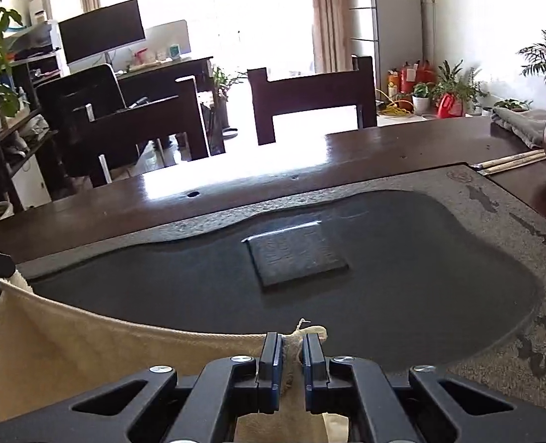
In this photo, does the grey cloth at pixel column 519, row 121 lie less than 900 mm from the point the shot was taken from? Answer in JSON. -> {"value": true}
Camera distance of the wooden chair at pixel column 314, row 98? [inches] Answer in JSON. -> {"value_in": 44.3}
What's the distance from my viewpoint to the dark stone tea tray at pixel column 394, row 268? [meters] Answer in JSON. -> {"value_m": 0.347}
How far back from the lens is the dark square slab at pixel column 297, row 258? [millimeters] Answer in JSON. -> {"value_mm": 379}
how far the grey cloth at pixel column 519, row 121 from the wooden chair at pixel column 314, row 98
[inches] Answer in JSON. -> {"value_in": 25.7}
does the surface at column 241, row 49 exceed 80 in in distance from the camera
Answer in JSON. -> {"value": true}
